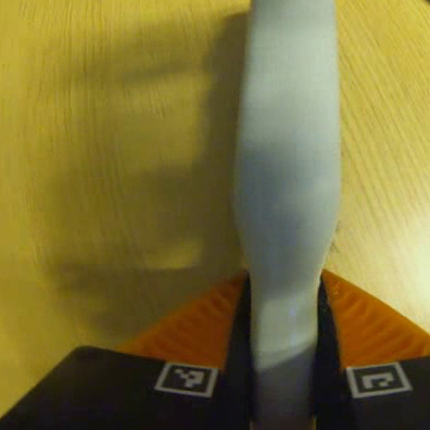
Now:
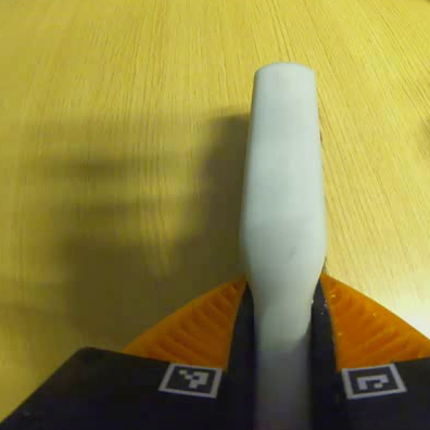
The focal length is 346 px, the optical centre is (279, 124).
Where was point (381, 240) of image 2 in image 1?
out of view
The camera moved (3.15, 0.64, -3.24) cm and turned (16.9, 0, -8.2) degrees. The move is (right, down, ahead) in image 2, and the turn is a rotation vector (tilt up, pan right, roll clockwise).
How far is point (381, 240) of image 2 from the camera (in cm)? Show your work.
Same point in image 1: out of view, so can't triangulate
Depth ≈ 19.3 cm
